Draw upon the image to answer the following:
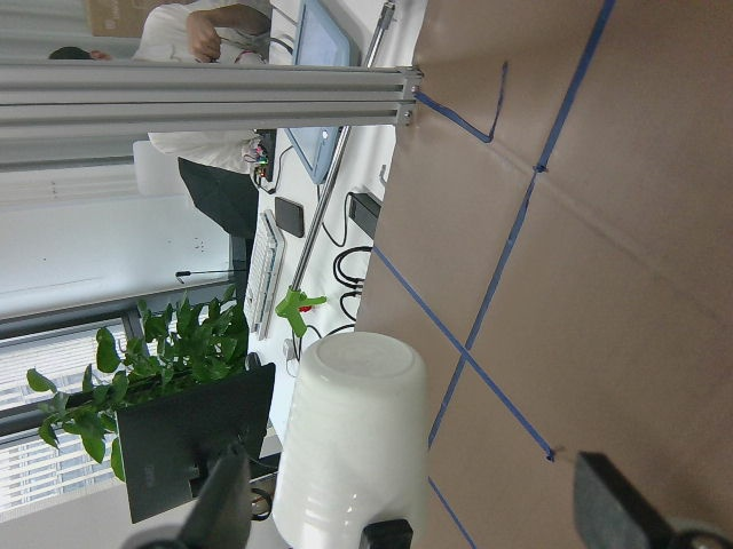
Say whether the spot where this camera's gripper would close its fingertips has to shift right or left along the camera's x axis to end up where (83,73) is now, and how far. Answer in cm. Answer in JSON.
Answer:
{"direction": "left", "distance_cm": 26.2}

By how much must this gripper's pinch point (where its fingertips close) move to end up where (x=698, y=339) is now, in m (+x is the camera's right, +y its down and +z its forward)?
(0.240, -0.008, 0.245)

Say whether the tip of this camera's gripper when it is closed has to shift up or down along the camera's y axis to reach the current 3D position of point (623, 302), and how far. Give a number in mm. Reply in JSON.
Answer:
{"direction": "up", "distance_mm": 34}

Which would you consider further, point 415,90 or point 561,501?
point 415,90

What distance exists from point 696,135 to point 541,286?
0.199m

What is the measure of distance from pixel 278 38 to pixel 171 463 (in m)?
0.961

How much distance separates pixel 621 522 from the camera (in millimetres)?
117

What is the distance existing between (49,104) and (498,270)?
0.459 m

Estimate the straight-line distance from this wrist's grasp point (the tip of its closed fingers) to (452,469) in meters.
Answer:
0.613

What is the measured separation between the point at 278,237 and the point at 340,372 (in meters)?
1.152

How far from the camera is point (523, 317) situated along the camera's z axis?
1.838ft

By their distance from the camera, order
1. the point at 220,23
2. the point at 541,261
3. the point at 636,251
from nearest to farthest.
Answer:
1. the point at 636,251
2. the point at 541,261
3. the point at 220,23

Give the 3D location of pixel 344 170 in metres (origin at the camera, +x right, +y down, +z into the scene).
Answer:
(-0.046, -0.194, 0.997)

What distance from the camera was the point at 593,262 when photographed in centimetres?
47.4

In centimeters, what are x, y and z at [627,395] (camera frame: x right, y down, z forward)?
(22.7, 10.6, 46.8)

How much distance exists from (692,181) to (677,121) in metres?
0.045

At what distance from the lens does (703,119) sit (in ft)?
1.230

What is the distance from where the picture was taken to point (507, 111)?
20.90 inches

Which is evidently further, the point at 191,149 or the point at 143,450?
the point at 191,149

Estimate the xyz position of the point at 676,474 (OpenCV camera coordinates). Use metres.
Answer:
(0.255, 0.166, 0.440)

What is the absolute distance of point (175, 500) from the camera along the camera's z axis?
4.126ft

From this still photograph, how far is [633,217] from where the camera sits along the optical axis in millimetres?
434

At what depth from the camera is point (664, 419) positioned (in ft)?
1.446

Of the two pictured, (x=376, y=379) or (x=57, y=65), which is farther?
(x=57, y=65)

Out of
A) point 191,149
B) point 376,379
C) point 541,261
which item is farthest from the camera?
point 191,149

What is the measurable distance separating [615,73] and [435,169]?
25.1cm

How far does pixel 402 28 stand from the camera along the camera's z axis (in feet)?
2.546
